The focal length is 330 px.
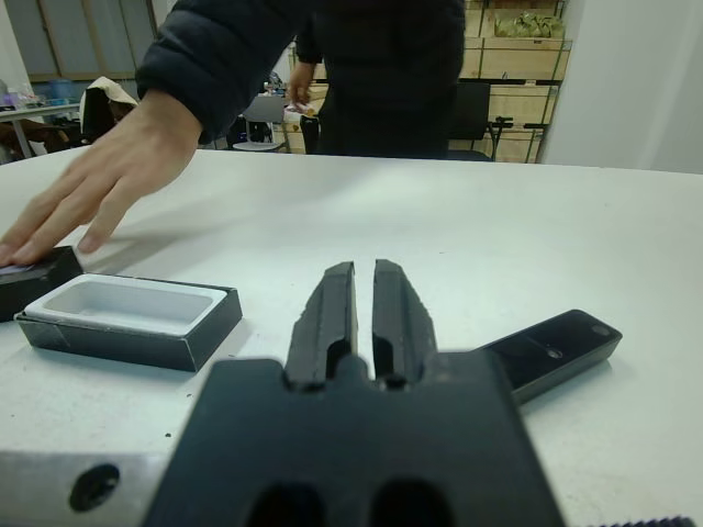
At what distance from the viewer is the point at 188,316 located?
0.622 ft

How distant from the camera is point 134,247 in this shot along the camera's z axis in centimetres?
29.1

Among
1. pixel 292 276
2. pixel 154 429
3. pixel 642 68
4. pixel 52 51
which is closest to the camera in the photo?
pixel 154 429

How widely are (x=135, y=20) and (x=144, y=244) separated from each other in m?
5.65

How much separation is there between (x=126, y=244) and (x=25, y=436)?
20.9cm

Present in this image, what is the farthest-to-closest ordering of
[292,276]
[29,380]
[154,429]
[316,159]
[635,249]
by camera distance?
[316,159] → [635,249] → [292,276] → [29,380] → [154,429]

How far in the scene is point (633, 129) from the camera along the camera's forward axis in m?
2.06

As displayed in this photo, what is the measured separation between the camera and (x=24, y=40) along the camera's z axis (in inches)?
123.47

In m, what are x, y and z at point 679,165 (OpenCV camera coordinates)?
(2.051, -0.756, 2.055)

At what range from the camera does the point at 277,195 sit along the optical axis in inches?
16.60

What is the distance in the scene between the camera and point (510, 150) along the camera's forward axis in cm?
244.0

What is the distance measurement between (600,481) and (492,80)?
2.76 metres

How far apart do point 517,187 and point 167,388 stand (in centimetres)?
47.6

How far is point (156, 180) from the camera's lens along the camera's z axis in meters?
0.27

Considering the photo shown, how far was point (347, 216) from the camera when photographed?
35.9 cm

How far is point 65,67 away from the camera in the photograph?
3.54 metres

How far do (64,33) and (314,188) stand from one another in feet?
16.94

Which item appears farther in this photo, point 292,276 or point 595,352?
point 292,276

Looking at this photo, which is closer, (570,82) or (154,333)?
(154,333)

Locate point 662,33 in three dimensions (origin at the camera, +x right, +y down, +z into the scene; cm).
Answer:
(176.8, -146.5, 181.3)

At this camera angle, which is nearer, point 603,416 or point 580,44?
point 603,416

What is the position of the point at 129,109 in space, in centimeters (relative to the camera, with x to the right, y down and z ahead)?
(-149.8, -110.8, 206.5)

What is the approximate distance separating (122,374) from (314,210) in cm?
26.0
